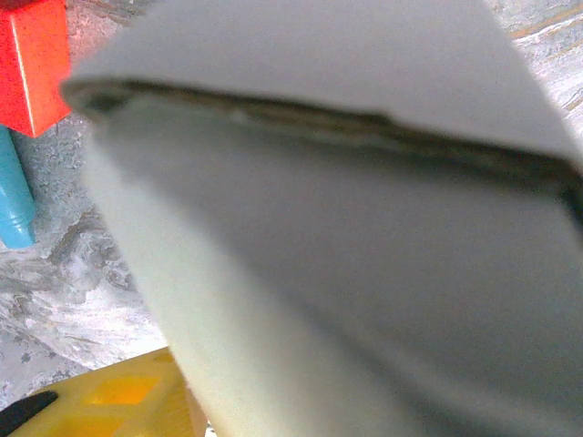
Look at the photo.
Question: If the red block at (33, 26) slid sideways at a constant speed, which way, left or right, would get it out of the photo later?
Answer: Right

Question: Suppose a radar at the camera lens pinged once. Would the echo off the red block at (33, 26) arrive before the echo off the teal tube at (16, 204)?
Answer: Yes

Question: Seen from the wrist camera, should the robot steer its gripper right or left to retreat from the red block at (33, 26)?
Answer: Right

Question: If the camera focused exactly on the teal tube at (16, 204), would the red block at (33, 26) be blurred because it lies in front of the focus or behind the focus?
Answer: In front of the focus

